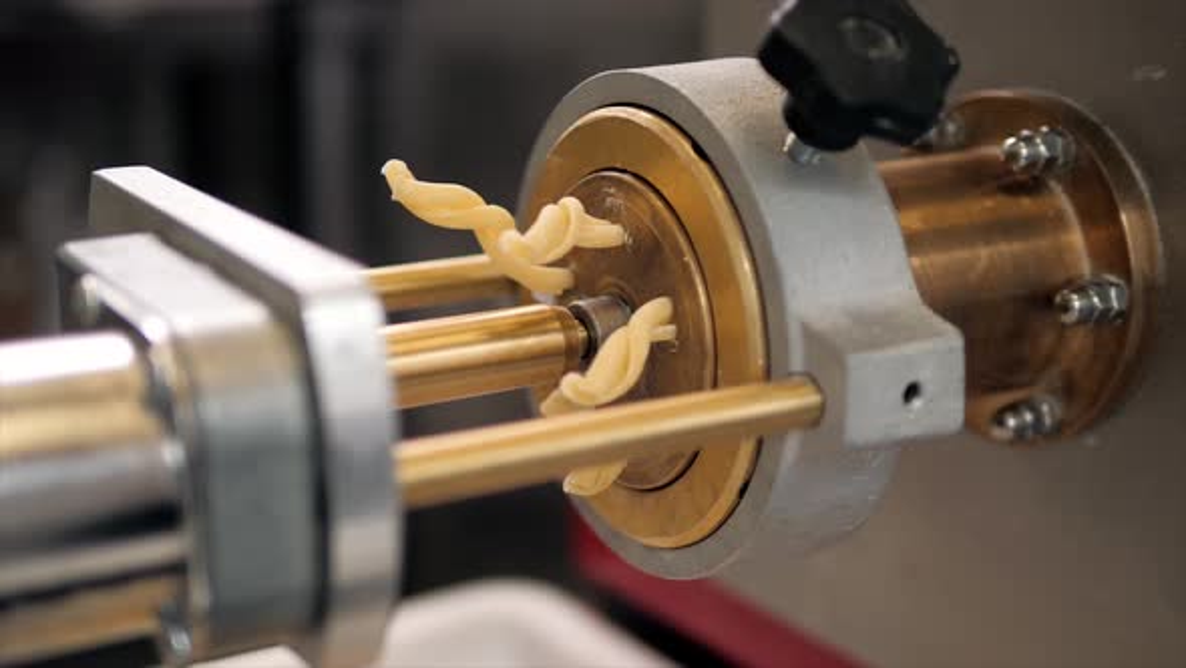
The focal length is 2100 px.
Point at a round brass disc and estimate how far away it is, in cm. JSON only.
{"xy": [684, 272], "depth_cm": 52.1}
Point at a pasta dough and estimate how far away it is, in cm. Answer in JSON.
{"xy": [503, 230], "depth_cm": 54.0}
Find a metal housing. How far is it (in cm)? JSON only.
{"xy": [807, 312], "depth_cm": 49.3}
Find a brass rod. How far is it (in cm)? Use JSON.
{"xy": [598, 437], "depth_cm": 45.6}
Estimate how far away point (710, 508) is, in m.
0.53
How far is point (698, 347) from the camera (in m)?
0.52
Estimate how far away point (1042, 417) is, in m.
0.60
